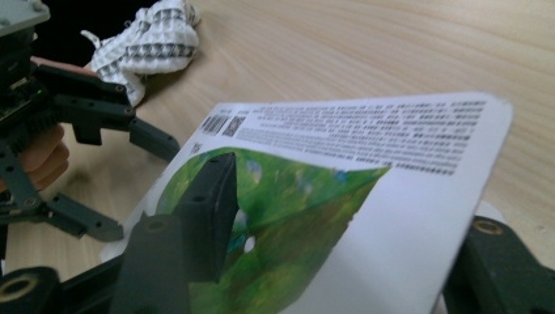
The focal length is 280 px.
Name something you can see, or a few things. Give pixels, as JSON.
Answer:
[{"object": "tilted cover", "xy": [367, 196]}]

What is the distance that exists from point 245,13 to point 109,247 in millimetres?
252

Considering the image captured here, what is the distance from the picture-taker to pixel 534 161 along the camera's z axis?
12.3 cm

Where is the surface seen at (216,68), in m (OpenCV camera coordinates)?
(-0.056, -0.083, 0.265)

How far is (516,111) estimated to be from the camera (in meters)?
0.137

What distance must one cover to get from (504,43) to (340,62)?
0.093 metres

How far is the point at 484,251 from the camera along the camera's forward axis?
63mm

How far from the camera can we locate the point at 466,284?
2.67 inches

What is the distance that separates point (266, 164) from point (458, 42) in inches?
5.46

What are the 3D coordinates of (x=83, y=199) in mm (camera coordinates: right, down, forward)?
(-167, 36, 244)

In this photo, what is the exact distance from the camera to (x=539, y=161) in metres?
0.122

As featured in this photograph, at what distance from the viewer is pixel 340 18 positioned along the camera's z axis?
0.750 feet

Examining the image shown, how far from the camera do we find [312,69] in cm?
21.1

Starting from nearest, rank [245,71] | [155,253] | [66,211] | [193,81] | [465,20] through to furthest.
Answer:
[155,253], [66,211], [465,20], [245,71], [193,81]

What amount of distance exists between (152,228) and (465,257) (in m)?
0.077

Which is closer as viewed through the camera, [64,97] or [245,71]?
[64,97]

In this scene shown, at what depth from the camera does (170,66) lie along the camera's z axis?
265 millimetres

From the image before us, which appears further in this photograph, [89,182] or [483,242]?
[89,182]
